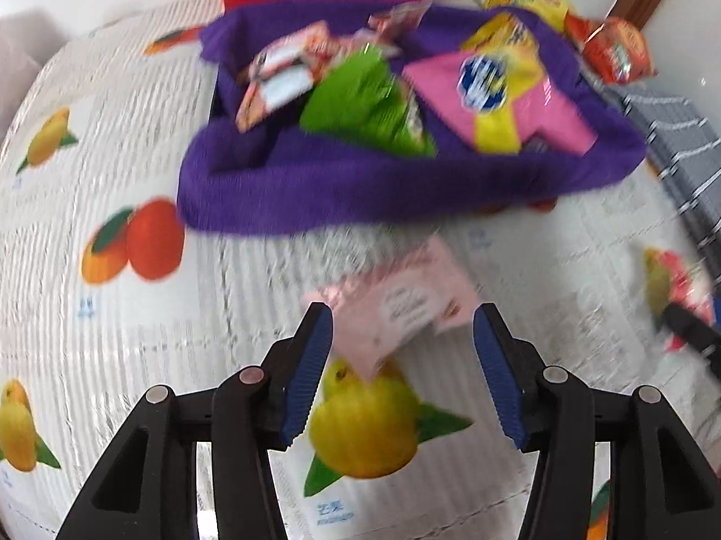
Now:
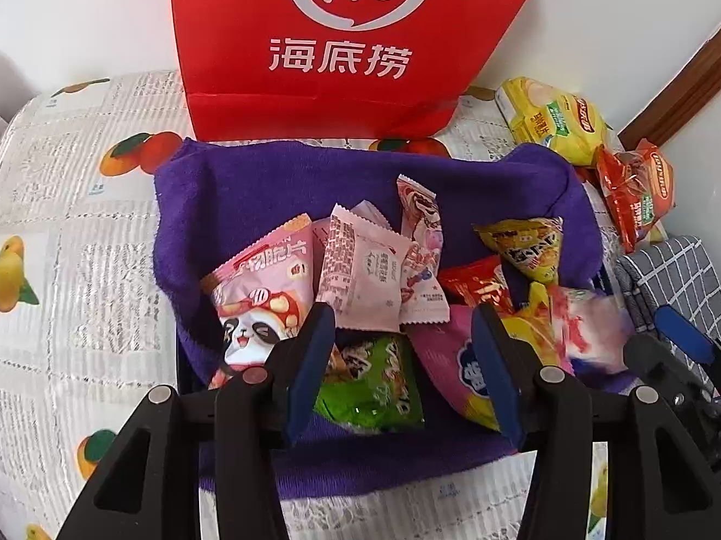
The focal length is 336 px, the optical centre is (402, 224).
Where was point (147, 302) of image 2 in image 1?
[186, 106]
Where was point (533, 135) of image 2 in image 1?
[502, 3]
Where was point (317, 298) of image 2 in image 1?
[334, 43]
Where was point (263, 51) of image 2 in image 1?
out of view
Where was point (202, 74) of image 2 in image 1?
out of view
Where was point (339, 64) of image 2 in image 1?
out of view
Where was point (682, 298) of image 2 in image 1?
[679, 132]
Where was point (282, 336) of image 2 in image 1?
[306, 51]
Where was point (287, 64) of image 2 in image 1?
out of view
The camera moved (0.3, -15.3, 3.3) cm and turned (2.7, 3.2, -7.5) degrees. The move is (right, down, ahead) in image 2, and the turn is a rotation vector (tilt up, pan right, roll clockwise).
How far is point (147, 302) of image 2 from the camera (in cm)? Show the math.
Match in image 1: (186, 106)
Lens distortion: too large to triangulate
Estimated depth ≈ 16.6 cm
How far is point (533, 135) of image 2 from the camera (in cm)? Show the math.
Match in image 1: (502, 3)
Lens distortion: too large to triangulate
Estimated depth ≈ 33.5 cm
